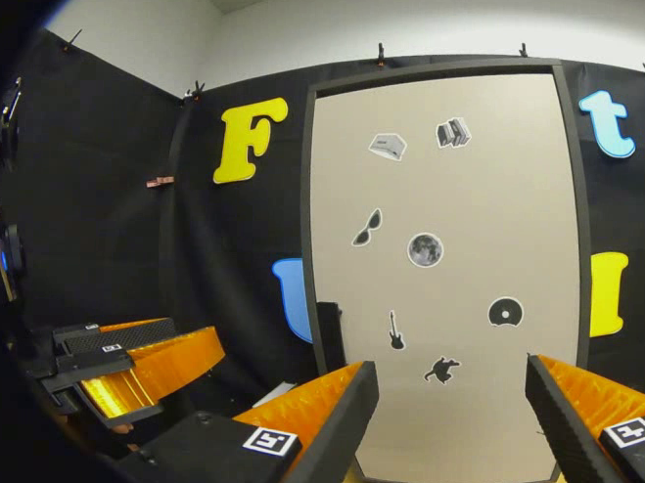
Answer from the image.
Please give distance of point column 264, row 186 from point column 632, row 322. Report lengths in inches. Just the number. 56.1
am i right that point column 324, row 364 is further from camera than point column 632, row 322 No.
What's the spatial distance between point column 642, row 318 and point column 324, row 364? Report lengths in inches. Just the number. 44.1
How much distance separates the camera from point column 264, row 186? Report lengths in inches. Just the number. 39.9
whats closer to the camera point column 501, row 96 or point column 287, row 150 point column 501, row 96
Estimate the true distance between point column 501, row 96 and point column 287, row 150. Report lengths in inches. Just the number. 29.8
What's the camera's distance to point column 631, row 217? Report lengths in inches. Just the number. 25.8
Along the viewing direction, how far away is point column 642, row 318? Report lengths in inches. Just the number. 25.1
